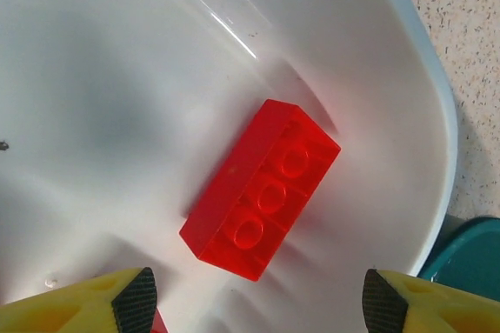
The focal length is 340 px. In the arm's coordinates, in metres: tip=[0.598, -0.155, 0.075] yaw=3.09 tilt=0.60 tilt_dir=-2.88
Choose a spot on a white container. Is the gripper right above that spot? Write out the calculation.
White container: at (126, 66)
Spot straight below the gripper: (209, 236)
Error right in the image ≈ -0.017 m
Error up in the image ≈ 0.057 m
Image right, in the arm's axes = (cos(yaw), sin(yaw)) = (cos(3.09), sin(3.09)) = (-0.999, 0.052)
Image up, in the arm's axes = (-sin(yaw), cos(yaw)) = (-0.052, -0.999)
Move = error right × image right + error up × image up = -0.017 × (-0.999, 0.052) + 0.057 × (-0.052, -0.999) = (0.014, -0.058) m
Target = tip + move = (0.598, -0.155) + (0.014, -0.058) = (0.612, -0.213) m
Length of the move = √(0.014² + (-0.058)²) = 0.060 m
Lined up (within 0.02 m)? 0.060 ≥ 0.02, so no
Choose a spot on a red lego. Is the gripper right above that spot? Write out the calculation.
Red lego: at (240, 221)
Spot straight below the gripper: (209, 236)
Error right in the image ≈ 0.012 m
Error up in the image ≈ 0.004 m
Image right, in the arm's axes = (cos(yaw), sin(yaw)) = (cos(3.09), sin(3.09)) = (-0.999, 0.052)
Image up, in the arm's axes = (-sin(yaw), cos(yaw)) = (-0.052, -0.999)
Move = error right × image right + error up × image up = 0.012 × (-0.999, 0.052) + 0.004 × (-0.052, -0.999) = (-0.012, -0.003) m
Target = tip + move = (0.598, -0.155) + (-0.012, -0.003) = (0.586, -0.158) m
Length of the move = √((-0.012)² + (-0.003)²) = 0.012 m
Lined up (within 0.02 m)? 0.012 < 0.02, so yes
